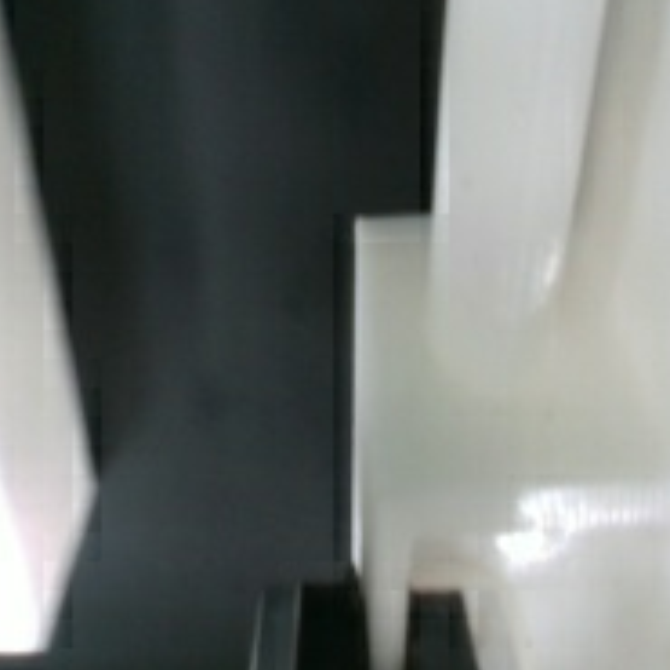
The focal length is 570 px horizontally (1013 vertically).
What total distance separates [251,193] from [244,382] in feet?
0.09

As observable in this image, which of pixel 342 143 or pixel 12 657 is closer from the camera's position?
pixel 342 143

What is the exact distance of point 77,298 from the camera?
0.400 feet

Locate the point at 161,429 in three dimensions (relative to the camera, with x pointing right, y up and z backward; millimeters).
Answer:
(-40, -12, -132)

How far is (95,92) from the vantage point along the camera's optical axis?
4.27 inches

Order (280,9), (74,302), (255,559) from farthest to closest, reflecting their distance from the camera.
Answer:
(255,559) → (74,302) → (280,9)

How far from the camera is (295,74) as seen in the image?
105 millimetres

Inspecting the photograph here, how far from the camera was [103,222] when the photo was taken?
0.12m

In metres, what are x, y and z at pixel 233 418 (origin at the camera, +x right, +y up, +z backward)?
(-0.023, -0.011, -0.130)

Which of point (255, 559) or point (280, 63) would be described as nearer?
point (280, 63)

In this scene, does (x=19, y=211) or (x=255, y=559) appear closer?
(x=19, y=211)

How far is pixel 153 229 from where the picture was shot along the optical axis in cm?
11.7

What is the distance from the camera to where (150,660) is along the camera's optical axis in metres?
0.16

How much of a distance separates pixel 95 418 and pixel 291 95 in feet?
0.21

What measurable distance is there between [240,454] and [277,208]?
3.7 centimetres

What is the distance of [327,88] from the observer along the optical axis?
106 mm

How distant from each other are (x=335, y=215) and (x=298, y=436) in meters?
0.03

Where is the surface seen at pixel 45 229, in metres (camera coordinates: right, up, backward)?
(-0.059, 0.012, -0.117)

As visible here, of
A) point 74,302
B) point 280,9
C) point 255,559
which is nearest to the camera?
point 280,9

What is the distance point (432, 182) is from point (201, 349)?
54 mm

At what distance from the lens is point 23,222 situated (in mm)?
115

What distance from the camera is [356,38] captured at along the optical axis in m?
0.10
